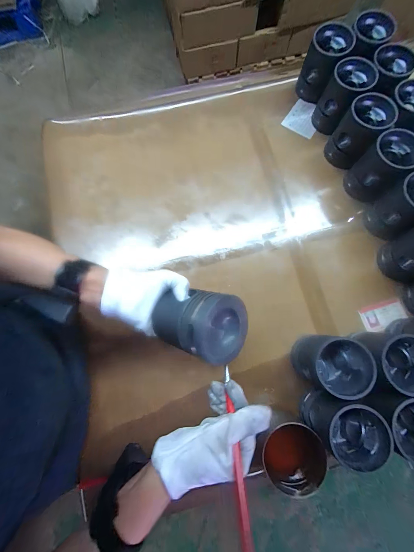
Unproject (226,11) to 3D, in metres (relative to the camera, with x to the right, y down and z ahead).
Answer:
(0.113, -1.578, 1.339)

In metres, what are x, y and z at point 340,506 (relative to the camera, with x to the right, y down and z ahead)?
(0.776, 1.343, 1.271)

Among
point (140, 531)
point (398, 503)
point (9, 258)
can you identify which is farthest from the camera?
point (398, 503)

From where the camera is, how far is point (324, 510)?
1.208m

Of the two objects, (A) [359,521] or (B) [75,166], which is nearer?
(B) [75,166]

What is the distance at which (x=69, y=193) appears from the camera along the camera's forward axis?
0.537 m

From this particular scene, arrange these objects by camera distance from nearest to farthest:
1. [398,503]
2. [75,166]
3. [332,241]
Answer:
[332,241] < [75,166] < [398,503]

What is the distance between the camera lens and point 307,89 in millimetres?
592

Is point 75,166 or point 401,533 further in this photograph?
point 401,533

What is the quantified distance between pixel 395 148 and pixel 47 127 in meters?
0.815

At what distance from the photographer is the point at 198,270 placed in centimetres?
49.7

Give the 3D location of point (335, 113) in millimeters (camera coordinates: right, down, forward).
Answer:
(312, -393, 543)

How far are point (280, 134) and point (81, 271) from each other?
0.602 m

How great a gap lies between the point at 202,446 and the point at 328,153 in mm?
658

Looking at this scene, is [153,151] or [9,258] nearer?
[9,258]

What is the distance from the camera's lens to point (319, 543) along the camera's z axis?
4.107 feet

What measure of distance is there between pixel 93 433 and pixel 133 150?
0.639 m

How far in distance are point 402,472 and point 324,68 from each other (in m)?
1.965

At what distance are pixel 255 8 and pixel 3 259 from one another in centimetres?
198.3

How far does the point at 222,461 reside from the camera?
8.70 inches

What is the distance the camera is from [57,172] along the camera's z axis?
0.545 m

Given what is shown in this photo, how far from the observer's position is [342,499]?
1284 millimetres

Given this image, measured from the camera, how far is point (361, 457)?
0.343 m
